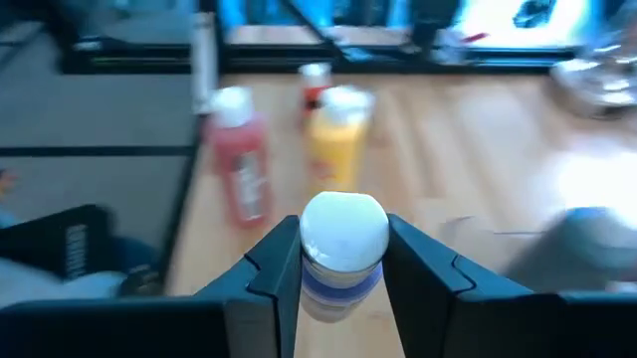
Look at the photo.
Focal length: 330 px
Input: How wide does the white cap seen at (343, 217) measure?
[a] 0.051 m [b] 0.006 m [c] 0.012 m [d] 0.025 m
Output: d
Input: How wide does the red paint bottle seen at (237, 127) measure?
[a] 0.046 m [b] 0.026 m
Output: a
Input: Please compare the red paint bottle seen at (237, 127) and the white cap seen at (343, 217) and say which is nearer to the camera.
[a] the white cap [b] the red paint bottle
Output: a
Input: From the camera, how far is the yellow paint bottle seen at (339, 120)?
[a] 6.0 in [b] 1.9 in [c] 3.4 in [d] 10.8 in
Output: d
